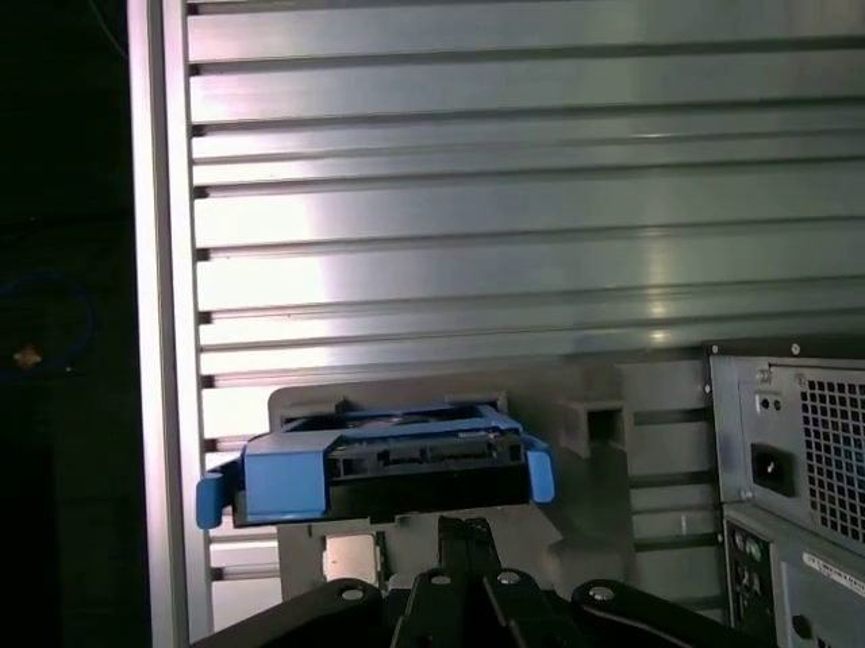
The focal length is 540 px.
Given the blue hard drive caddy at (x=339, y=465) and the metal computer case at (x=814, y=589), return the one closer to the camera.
the blue hard drive caddy
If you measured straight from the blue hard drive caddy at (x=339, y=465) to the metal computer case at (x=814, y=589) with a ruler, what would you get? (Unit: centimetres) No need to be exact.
approx. 24 cm
